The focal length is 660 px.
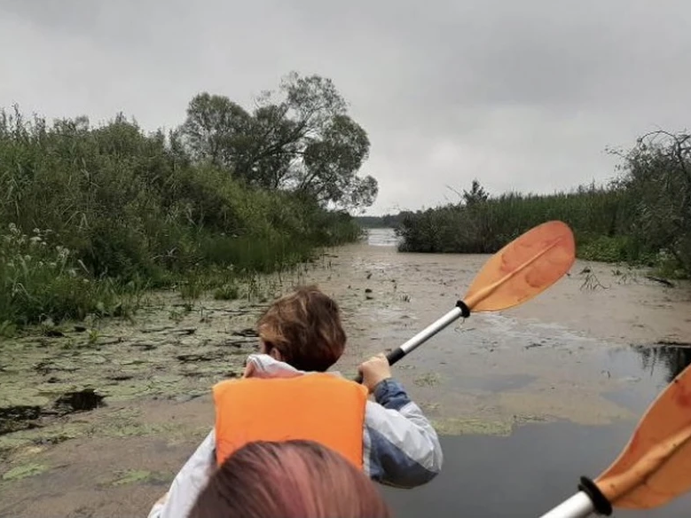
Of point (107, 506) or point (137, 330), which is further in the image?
point (137, 330)

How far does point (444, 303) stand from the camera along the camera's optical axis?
7261 millimetres

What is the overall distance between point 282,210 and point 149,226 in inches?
304

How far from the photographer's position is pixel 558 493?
2.49m

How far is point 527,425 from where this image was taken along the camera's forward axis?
324cm

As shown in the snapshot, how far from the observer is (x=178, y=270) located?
30.1ft

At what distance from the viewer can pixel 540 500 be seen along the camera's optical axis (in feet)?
7.97

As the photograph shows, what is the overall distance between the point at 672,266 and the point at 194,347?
8.10 m

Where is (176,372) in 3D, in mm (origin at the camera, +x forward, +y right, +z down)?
(4277, -1088, 733)

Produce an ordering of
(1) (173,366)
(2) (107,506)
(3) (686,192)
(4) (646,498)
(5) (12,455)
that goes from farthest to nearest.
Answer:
(3) (686,192) > (1) (173,366) > (5) (12,455) > (2) (107,506) > (4) (646,498)

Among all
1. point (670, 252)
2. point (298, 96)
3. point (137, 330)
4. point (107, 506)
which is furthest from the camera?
point (298, 96)

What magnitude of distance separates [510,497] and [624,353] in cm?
272

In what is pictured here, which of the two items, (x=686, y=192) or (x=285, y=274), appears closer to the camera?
(x=686, y=192)

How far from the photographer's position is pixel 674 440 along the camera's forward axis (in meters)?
1.44

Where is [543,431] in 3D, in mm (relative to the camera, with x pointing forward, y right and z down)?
(3152, 955, 833)

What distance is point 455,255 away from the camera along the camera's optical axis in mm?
16853

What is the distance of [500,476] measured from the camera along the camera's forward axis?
2631mm

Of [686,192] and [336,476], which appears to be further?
[686,192]

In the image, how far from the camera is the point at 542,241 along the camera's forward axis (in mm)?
3283

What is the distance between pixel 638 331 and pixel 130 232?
5721 millimetres

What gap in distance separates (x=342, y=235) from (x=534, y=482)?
21.3 m

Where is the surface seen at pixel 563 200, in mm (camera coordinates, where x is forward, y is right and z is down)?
(18215, 6092, -1622)

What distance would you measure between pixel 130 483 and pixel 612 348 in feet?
12.1
